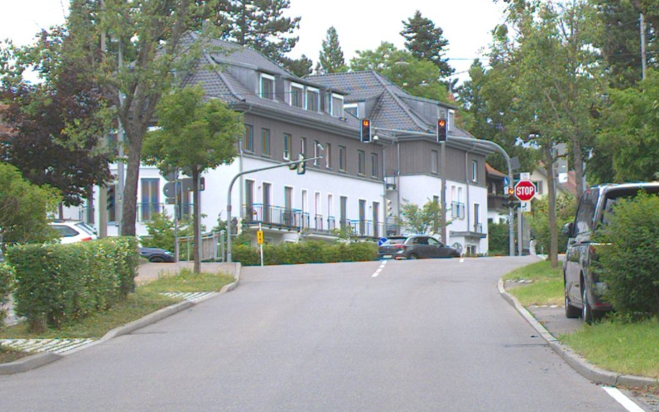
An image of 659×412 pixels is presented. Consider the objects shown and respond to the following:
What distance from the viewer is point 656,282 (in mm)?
24628

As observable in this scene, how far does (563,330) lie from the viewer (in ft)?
93.7

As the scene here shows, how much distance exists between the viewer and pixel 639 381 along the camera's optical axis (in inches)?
750

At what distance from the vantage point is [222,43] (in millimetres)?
37943

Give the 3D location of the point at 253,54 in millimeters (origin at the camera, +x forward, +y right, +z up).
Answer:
(37529, -1292, 2568)

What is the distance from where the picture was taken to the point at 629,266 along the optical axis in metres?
24.9

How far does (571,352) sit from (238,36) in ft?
45.9

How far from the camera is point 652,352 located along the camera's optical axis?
2114cm

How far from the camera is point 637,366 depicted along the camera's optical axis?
19978mm

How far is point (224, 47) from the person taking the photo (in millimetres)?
37618

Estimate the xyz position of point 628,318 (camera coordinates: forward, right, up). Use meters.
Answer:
(25.13, 3.44, -1.28)

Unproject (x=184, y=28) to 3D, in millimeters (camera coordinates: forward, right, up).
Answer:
(39928, -2625, 3189)

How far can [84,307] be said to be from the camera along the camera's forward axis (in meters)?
30.0
